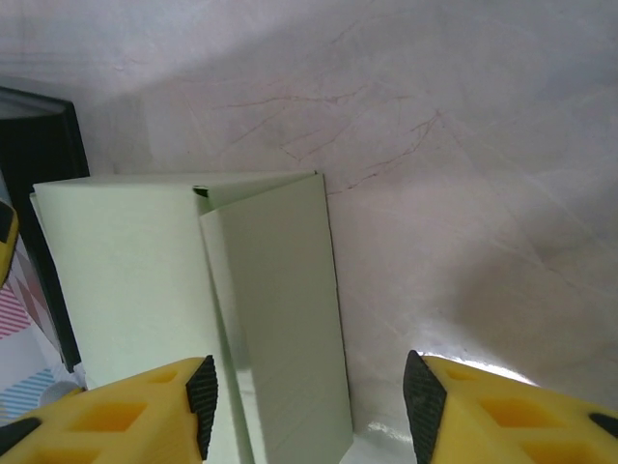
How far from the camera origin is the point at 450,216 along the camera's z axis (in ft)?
0.30

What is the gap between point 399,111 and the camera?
0.296 feet

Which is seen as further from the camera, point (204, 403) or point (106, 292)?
point (106, 292)

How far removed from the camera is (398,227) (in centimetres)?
10.1

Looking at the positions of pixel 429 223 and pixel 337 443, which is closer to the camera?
pixel 429 223

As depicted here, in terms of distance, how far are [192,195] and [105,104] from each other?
141 millimetres

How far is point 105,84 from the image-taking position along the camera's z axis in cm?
18.5

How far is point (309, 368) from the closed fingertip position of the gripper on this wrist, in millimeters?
22

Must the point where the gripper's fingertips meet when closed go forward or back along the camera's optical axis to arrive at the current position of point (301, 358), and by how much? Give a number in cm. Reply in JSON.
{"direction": "forward", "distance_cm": 1.8}

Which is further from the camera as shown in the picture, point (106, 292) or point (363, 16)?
point (106, 292)

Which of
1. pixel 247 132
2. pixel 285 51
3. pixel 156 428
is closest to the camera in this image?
pixel 156 428

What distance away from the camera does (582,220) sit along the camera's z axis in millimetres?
73

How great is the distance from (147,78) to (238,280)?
115 mm

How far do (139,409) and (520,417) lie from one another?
0.07m

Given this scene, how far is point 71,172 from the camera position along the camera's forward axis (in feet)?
0.76

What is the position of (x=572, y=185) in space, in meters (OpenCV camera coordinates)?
(0.051, -0.009, 0.072)

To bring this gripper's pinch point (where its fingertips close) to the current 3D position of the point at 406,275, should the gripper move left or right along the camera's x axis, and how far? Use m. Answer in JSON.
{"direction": "right", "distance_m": 0.026}

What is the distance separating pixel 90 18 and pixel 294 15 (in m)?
0.13

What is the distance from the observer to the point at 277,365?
103 millimetres

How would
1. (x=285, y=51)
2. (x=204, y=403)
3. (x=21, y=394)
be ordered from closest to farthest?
(x=204, y=403)
(x=285, y=51)
(x=21, y=394)

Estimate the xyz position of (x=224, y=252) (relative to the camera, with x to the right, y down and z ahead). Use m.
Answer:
(-0.018, 0.004, 0.087)

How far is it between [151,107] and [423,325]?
0.14 m

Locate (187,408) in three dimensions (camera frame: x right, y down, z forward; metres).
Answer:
(-0.023, 0.034, 0.074)

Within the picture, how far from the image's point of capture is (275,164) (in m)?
0.12

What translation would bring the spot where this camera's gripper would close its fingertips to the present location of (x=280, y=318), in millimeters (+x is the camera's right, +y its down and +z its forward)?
(-8, -12, 9)

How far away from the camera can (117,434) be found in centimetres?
5.9

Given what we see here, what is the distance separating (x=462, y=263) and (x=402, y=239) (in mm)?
16
